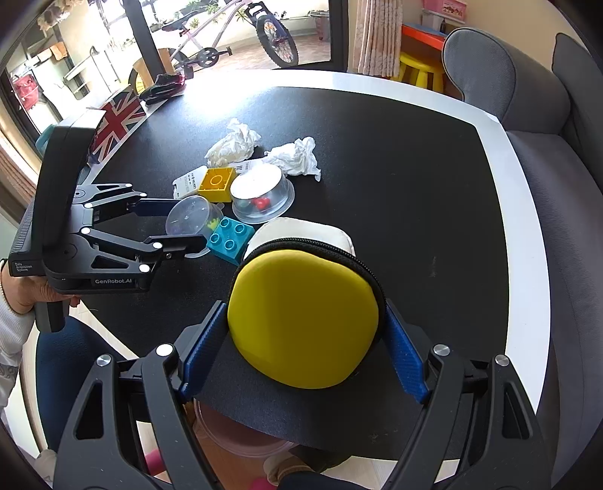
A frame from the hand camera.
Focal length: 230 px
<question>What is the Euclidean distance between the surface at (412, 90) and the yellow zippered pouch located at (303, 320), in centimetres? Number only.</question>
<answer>44</answer>
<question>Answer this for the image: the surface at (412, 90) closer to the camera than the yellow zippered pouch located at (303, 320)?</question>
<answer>No.</answer>
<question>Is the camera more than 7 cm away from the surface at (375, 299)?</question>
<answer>Yes.</answer>
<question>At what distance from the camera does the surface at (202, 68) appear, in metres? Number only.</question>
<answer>1.11</answer>
